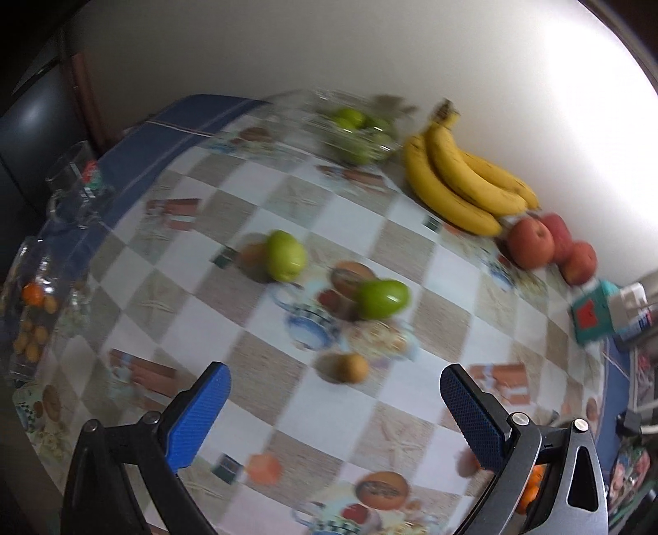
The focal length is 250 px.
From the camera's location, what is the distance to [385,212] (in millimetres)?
284

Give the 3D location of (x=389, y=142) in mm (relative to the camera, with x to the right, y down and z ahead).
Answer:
(73, -191, 282)

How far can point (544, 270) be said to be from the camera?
293mm

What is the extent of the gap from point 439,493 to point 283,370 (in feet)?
0.636

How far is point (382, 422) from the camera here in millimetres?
193

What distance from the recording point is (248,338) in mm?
211

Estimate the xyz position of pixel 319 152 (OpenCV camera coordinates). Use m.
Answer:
(-0.019, -0.197, 0.325)

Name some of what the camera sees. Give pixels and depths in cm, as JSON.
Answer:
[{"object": "small brown fruit", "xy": [353, 367], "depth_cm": 19.0}]

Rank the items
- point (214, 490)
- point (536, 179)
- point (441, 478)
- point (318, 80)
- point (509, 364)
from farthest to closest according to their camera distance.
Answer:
point (318, 80) > point (536, 179) > point (509, 364) > point (441, 478) > point (214, 490)

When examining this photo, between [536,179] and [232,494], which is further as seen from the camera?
[536,179]

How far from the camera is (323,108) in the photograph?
345mm

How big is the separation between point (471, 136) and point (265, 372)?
42.7cm

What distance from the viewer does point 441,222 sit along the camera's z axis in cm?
29.3

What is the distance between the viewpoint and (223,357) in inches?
7.91

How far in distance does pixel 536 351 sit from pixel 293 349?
0.290 meters

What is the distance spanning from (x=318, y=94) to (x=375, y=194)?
0.232m

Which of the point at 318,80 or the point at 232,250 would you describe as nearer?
the point at 232,250

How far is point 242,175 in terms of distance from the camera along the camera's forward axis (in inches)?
11.23
